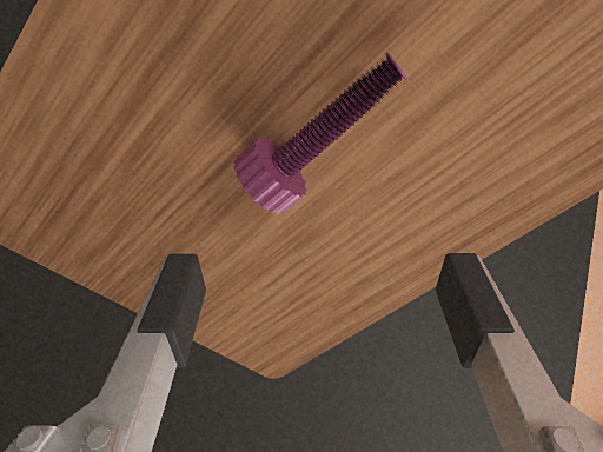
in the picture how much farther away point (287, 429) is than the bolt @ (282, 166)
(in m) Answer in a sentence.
The gap is 0.284 m.
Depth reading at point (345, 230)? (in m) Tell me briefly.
Approximately 0.312 m.
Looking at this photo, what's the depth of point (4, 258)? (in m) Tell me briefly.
Somewhere near 0.321 m.
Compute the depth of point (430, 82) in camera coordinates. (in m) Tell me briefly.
Close to 0.242 m.
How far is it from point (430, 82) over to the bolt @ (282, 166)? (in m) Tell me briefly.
About 0.107 m apart.
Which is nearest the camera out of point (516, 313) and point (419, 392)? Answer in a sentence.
Point (516, 313) is in front.
